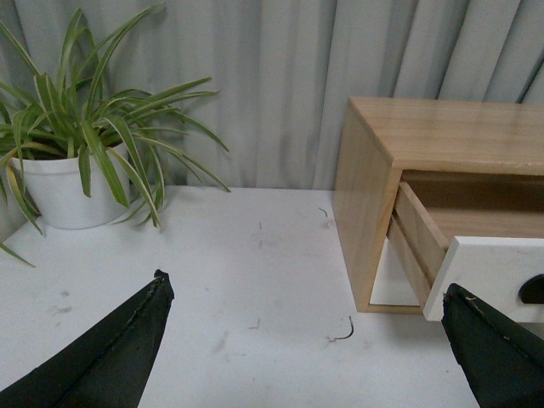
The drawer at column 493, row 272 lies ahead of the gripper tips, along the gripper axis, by 10.9cm.
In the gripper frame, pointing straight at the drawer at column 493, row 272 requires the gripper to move down.
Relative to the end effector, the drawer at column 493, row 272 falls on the right.
